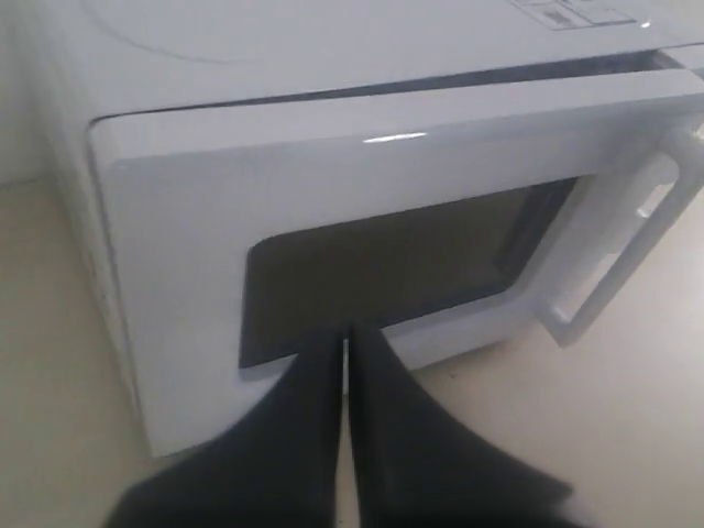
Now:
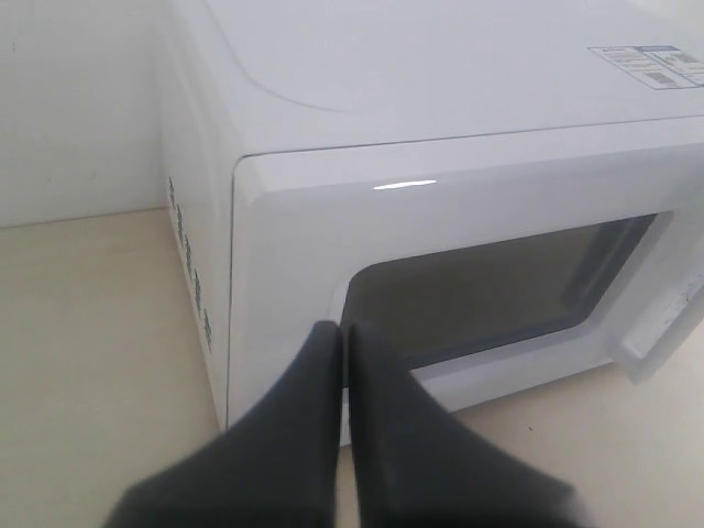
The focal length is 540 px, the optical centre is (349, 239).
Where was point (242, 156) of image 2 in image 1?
[94, 119]
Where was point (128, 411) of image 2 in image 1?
[24, 403]
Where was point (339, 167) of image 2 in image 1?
[211, 127]
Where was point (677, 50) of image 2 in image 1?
out of view
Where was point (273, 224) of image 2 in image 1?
[138, 197]
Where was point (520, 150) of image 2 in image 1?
[414, 100]
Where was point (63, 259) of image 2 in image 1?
out of view
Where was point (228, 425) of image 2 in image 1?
[132, 409]
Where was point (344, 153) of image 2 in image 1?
[218, 111]
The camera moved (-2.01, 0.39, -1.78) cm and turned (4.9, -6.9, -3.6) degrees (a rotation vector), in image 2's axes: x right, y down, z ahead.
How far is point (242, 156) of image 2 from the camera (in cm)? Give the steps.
Same point in image 1: (94, 119)
Lens distortion: small
With the camera's turn undone = (94, 119) rotated by (-4.9, 6.9, 3.6) degrees = (179, 158)
Shift in x = 179 - 242 = -63 px
Pixels from centre = 179 - 349 = -170 px
Depth = (focal length * move right - pixels from centre * move ahead) / shift = (540 * (-2.01) - (-170) * (-1.78)) / (-63) = (-1085.4 - 302.6) / (-63) = -1388 / (-63) = 22.0 cm
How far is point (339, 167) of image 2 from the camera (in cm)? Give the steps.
Same point in image 1: (211, 127)
Lens distortion: small
With the camera's turn undone = (211, 127) rotated by (-4.9, 6.9, 3.6) degrees = (286, 170)
Shift in x = 286 - 339 = -53 px
Pixels from centre = 286 - 349 = -63 px
Depth = (focal length * move right - pixels from centre * move ahead) / shift = (540 * (-2.01) - (-63) * (-1.78)) / (-53) = (-1085.4 - 112.14) / (-53) = -1197.54 / (-53) = 22.6 cm
